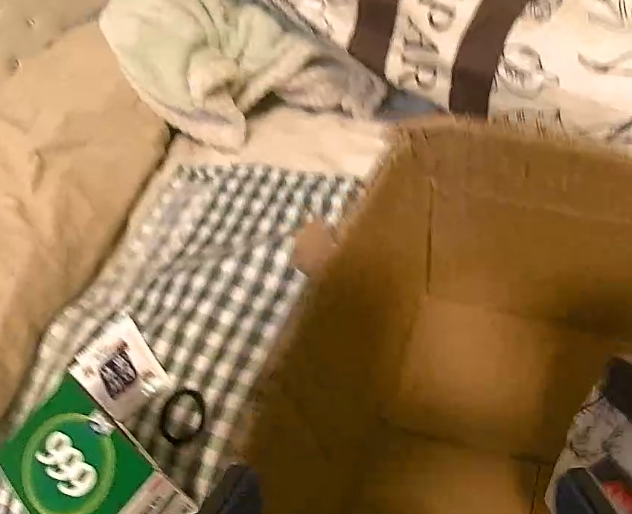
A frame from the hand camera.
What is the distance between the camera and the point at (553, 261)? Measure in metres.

0.249m

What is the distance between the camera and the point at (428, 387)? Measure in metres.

0.277m

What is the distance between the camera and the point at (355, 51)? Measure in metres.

0.392m

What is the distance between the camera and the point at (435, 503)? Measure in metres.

0.227m

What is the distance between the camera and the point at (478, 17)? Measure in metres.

0.332m

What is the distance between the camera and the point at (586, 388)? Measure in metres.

0.253m

